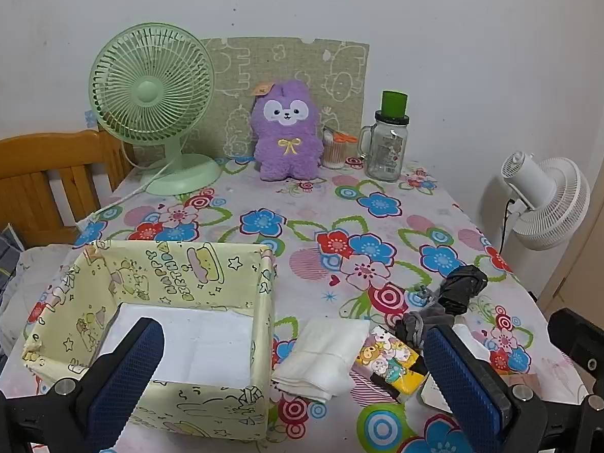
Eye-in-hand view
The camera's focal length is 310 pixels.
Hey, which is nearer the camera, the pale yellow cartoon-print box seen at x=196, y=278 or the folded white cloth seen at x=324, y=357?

the folded white cloth

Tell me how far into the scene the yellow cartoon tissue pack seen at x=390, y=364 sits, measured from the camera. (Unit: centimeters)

27 cm

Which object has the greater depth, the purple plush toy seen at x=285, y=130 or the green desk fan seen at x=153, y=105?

the purple plush toy

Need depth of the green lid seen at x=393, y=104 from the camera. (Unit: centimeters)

56 cm

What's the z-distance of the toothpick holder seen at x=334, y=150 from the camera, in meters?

0.66 m

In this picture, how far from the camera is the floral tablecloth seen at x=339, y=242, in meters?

0.46 m

